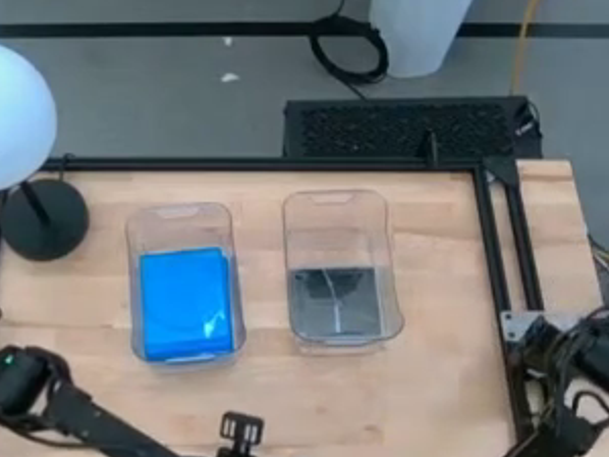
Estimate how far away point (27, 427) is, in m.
0.703
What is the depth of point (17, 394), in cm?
71.6
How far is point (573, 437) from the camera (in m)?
0.641
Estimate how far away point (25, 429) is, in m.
0.708
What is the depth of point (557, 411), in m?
0.649
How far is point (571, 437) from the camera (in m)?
0.642
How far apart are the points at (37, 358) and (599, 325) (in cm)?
60.7
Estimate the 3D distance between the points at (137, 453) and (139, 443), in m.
0.011
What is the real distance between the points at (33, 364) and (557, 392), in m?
0.562
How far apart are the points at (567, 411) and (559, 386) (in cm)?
2.7
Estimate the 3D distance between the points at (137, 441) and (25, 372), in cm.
15.0
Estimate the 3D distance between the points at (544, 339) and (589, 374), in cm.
23.6
